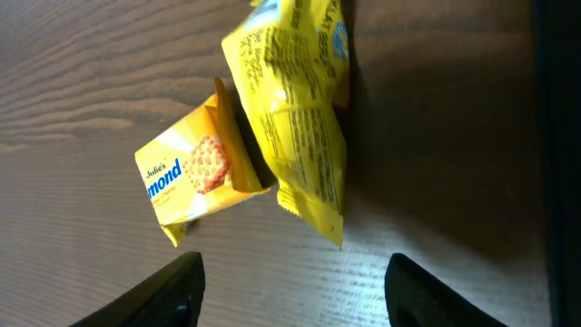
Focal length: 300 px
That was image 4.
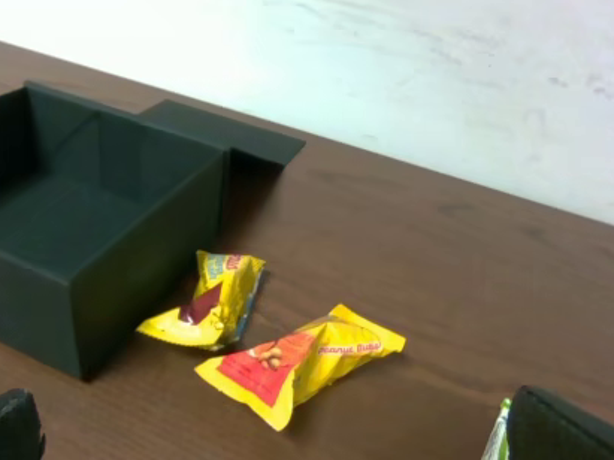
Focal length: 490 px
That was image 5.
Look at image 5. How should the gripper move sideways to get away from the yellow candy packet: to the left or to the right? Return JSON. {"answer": "right"}
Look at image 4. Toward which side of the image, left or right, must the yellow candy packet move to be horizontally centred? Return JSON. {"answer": "right"}
